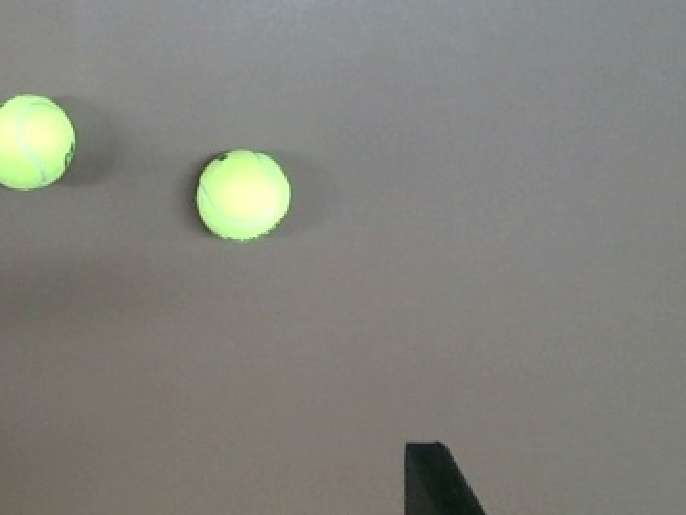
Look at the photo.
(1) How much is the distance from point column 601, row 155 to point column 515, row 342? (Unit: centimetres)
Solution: 16
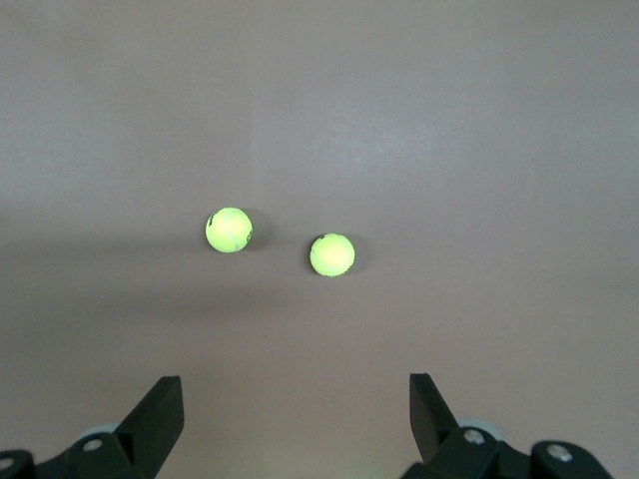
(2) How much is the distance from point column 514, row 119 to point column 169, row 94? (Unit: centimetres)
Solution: 53
